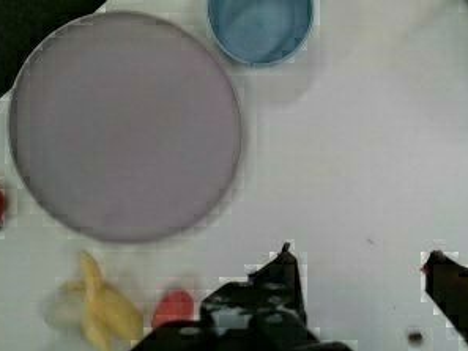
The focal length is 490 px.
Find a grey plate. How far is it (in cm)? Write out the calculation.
Pixel: (126, 121)
Opposite edges: (8, 126), (241, 126)
Apparent span = 241 − 8 = 233 px
Real span ≈ 23.8 cm
Distance from the camera = focal length × real span / apparent span = 490 × 23.8 / 233 = 50.1 cm
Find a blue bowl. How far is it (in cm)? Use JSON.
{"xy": [260, 27], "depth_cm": 53.5}
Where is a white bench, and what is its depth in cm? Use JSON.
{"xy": [371, 148], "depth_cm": 53.7}
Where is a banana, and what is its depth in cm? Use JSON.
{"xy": [98, 307], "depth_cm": 51.8}
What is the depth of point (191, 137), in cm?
53.1
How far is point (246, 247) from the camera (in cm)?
53.3
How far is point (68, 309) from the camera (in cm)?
53.4
